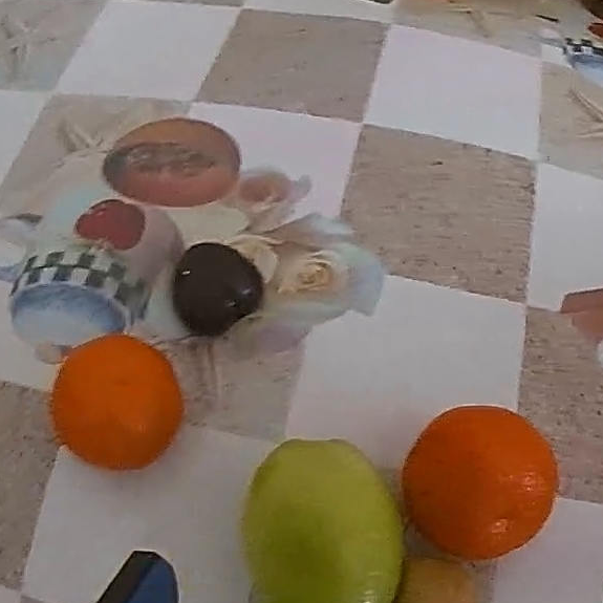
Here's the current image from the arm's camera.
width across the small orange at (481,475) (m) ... 0.04
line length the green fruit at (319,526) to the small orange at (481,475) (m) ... 0.04
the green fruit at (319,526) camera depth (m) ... 0.14
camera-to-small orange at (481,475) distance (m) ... 0.15
